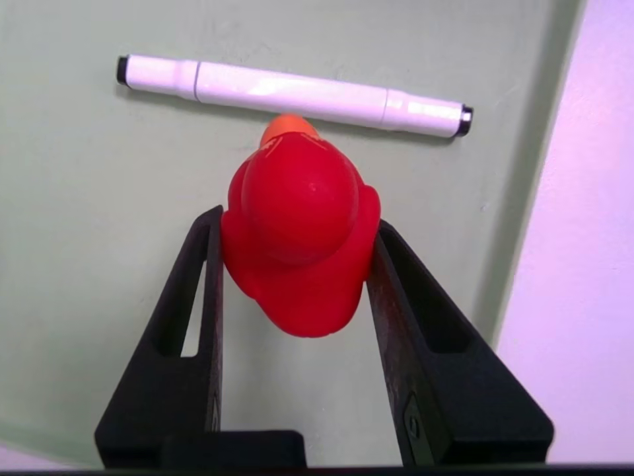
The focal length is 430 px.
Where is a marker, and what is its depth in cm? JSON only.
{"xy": [211, 83], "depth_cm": 17.9}
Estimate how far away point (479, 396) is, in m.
0.067
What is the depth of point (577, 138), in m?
0.181
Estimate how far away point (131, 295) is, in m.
0.200
